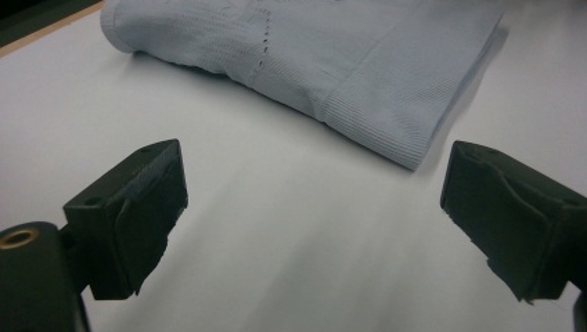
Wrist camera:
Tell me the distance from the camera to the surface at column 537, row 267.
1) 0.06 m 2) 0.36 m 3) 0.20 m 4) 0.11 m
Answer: 1)
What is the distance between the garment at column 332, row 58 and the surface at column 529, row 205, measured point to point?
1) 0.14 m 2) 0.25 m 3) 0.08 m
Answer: 1)
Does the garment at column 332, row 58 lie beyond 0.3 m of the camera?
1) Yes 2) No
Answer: 2)
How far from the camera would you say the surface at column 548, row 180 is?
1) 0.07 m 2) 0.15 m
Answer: 1)
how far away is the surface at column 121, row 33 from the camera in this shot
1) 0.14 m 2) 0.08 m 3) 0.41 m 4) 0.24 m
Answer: 4)
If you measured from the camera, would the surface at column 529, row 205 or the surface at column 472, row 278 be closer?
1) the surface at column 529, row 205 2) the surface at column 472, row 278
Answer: 1)
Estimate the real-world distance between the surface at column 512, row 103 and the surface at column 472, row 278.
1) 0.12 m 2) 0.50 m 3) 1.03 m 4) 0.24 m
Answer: 1)
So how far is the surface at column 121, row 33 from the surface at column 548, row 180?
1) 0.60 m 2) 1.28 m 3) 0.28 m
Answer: 3)
